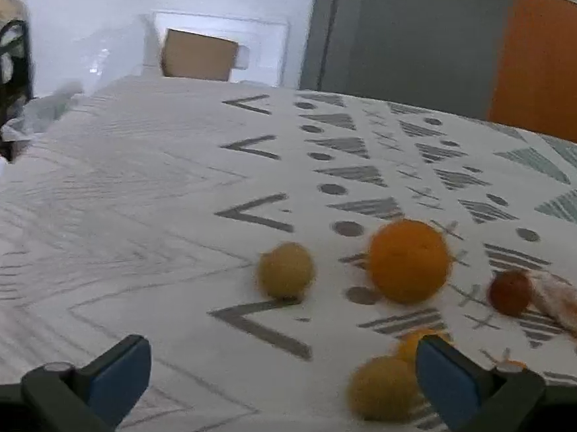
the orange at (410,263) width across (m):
0.040
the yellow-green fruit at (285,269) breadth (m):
0.026
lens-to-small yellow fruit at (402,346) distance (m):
0.198
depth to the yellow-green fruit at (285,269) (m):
0.220
